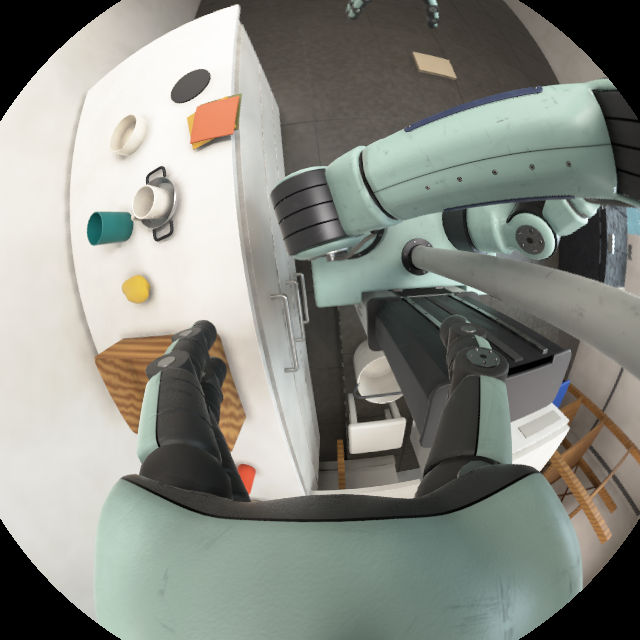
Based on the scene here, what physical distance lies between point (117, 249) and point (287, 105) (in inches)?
56.07

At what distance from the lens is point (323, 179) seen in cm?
24.6

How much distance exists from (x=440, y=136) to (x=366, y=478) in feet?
7.25

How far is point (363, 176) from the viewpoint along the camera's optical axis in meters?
0.19

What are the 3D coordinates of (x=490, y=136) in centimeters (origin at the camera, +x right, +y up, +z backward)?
(11.5, 12.4, -8.5)

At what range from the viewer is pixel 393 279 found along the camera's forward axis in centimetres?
51.2

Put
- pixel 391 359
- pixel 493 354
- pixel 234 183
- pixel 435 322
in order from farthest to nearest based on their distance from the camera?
pixel 234 183, pixel 391 359, pixel 435 322, pixel 493 354

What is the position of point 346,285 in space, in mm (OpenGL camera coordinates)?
(62, 80, -521)

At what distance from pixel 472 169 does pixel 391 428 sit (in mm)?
1396

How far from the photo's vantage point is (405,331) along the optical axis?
0.32m

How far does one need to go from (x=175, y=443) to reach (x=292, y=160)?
5.200 ft

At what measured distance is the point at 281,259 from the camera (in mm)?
999

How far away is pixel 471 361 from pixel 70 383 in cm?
120.3

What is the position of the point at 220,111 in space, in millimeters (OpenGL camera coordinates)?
(-257, 539, -369)

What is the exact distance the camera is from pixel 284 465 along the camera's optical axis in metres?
0.80

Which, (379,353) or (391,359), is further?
(379,353)

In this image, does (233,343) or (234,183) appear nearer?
(234,183)

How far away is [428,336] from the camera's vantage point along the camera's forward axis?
28.9cm

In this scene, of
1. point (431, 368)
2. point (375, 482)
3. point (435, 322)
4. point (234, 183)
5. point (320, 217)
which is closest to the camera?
point (431, 368)

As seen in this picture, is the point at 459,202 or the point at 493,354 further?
the point at 459,202

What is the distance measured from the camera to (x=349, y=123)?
110.1cm

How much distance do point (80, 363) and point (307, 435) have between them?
127.5cm

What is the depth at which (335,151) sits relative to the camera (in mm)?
1182
